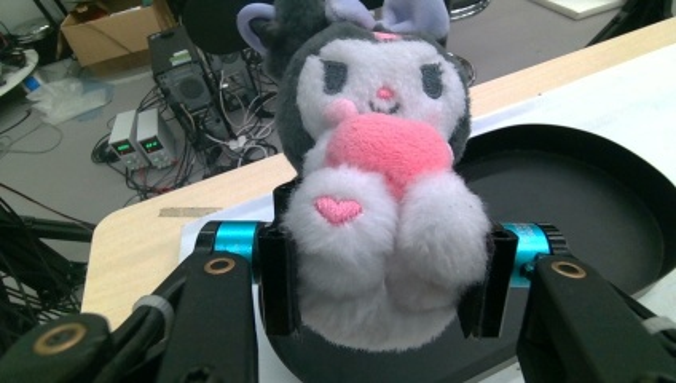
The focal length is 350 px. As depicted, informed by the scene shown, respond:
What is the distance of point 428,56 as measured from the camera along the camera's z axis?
12.1 cm

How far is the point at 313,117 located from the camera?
0.383ft

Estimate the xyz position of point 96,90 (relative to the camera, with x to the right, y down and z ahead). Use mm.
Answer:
(-1369, -572, 1941)

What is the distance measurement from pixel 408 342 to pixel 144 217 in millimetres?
352

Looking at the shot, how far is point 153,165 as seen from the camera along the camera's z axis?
1.38 meters

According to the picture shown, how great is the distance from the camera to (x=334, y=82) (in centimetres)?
11.6

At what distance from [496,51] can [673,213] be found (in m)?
1.66

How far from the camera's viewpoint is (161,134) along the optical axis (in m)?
1.36

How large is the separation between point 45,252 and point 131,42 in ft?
4.89

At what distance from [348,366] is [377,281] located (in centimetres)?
16.8

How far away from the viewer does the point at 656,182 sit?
0.25 metres

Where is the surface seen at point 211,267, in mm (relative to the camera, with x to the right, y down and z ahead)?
(-26, 16, 71)

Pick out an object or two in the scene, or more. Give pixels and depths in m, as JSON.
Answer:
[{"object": "plush toy", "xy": [383, 198], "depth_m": 0.075}]

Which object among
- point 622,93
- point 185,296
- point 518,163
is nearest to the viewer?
point 185,296

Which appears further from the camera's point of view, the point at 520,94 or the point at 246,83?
the point at 246,83

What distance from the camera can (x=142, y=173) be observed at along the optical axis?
1.41 m

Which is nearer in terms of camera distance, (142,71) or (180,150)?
(180,150)

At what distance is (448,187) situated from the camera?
0.08m
